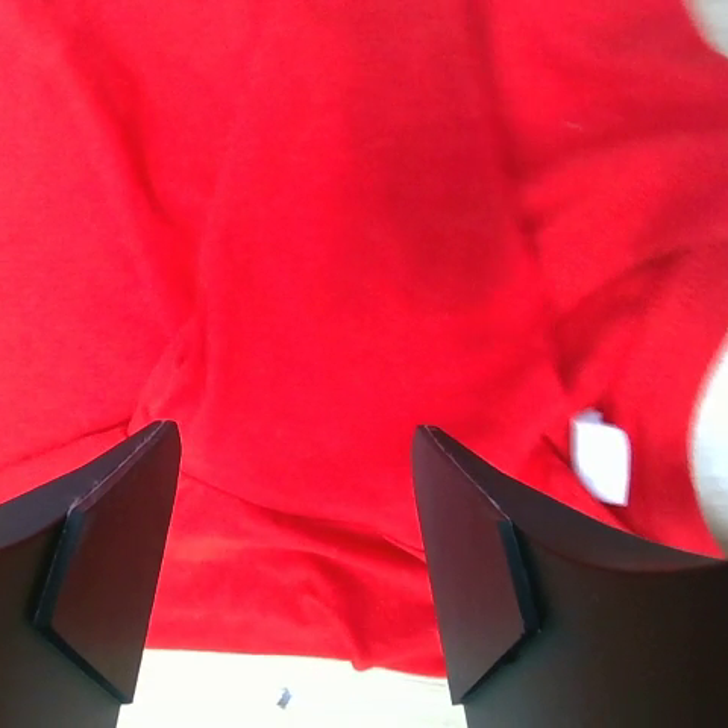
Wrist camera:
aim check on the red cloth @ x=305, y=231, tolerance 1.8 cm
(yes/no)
yes
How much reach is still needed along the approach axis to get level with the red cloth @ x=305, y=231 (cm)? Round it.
9
